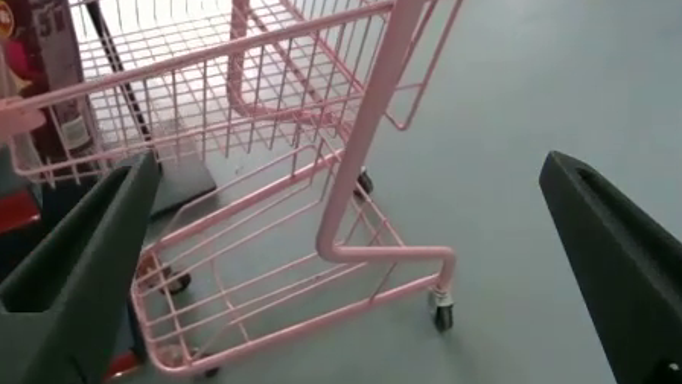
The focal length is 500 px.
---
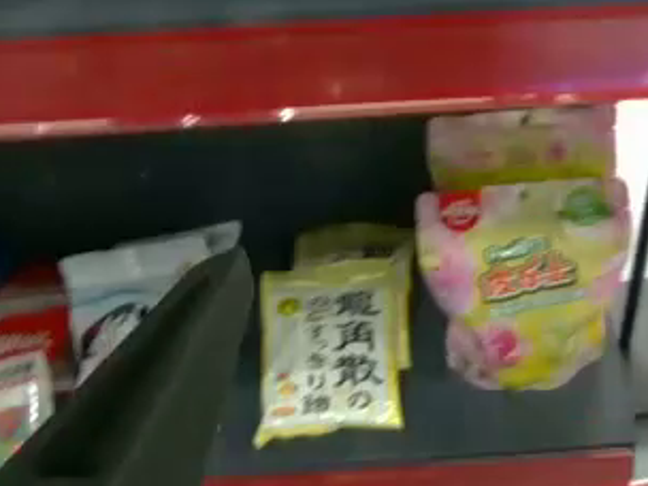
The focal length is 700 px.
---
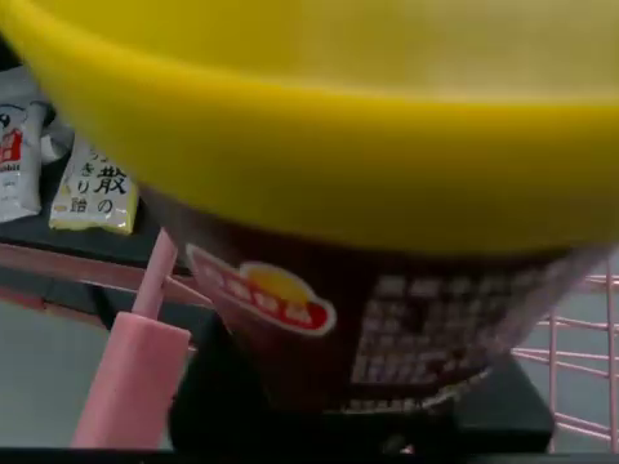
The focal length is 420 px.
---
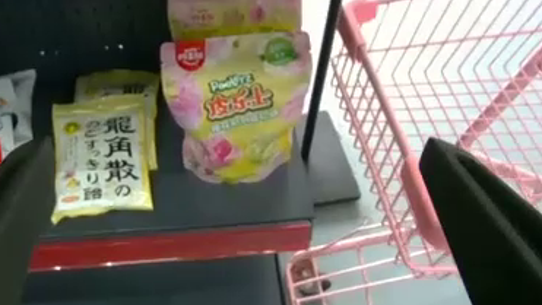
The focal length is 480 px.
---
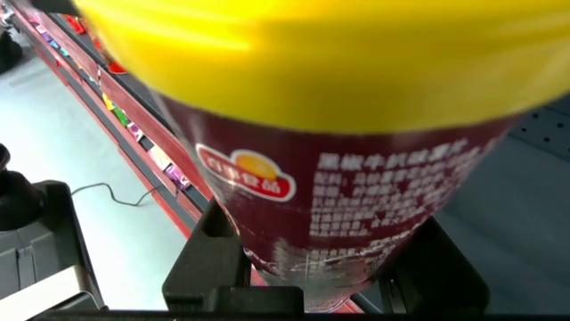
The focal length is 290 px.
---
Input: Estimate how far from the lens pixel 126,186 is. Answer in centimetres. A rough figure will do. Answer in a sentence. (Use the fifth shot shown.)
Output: The camera is 150 cm from pixel 126,186.
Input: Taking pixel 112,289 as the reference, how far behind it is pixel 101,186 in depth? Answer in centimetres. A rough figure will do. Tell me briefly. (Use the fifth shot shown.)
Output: Around 32 cm, I think.
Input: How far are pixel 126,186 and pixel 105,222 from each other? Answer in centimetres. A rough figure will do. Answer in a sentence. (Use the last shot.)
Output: I'd say 20 cm.
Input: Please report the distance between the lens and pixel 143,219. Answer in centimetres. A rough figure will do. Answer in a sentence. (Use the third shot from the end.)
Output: It's about 45 cm away.
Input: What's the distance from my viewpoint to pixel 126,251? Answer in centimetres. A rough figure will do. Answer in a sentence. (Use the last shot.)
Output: It's 130 cm away.
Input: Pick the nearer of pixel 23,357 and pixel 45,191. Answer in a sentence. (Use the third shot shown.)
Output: Pixel 45,191 sits closer.
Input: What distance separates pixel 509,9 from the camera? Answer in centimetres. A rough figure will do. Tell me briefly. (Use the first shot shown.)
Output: About 186 cm.
